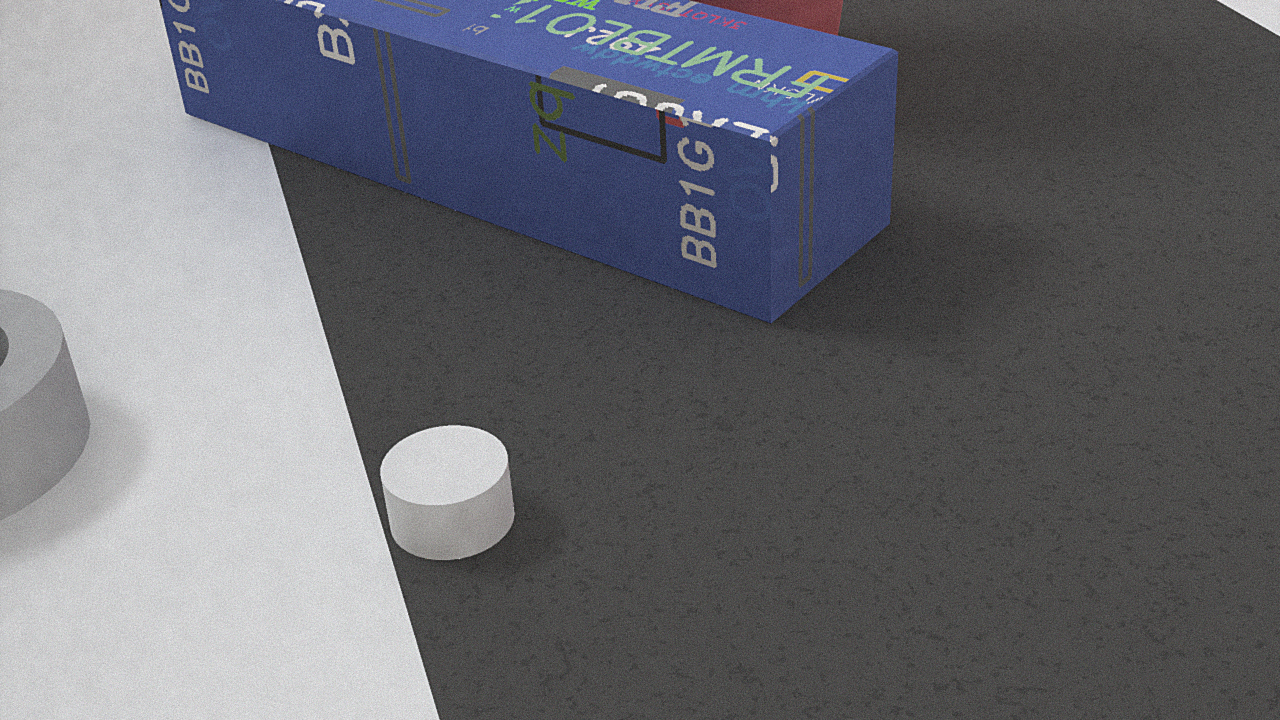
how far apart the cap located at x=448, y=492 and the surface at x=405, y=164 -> 119 mm
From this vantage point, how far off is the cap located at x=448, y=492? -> 239 mm
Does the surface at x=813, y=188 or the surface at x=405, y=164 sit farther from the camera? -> the surface at x=405, y=164
